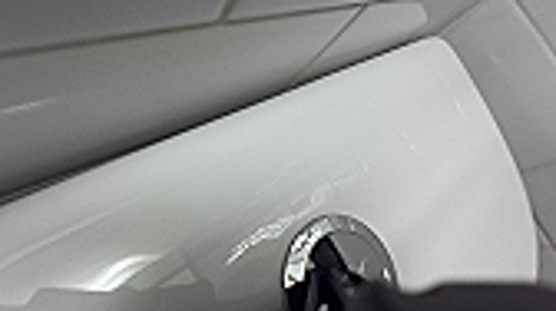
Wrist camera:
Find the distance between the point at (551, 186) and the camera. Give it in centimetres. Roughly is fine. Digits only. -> 27
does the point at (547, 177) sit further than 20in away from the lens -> Nope.
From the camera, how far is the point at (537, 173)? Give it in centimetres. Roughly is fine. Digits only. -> 27
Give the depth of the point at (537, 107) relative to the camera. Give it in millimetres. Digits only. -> 272
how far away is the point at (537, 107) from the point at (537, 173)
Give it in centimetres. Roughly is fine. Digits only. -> 6
